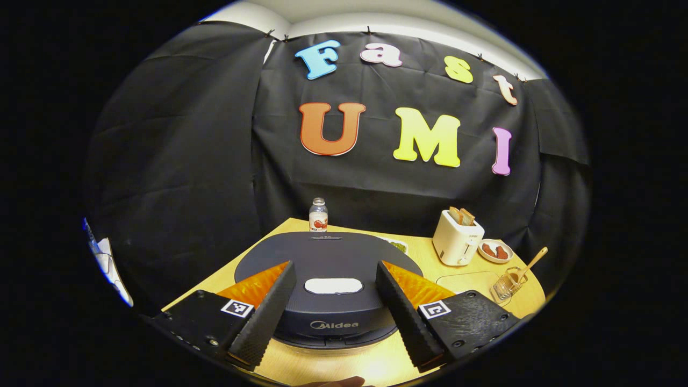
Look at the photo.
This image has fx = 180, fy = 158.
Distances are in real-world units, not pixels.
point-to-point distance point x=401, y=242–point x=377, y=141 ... 52.5 cm.
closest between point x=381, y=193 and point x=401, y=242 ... Point x=401, y=242.
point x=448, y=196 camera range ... 75.4 cm.
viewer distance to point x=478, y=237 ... 41.6 cm.
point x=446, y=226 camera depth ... 53.1 cm.
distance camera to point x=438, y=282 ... 40.2 cm.
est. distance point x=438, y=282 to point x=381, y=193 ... 51.3 cm.
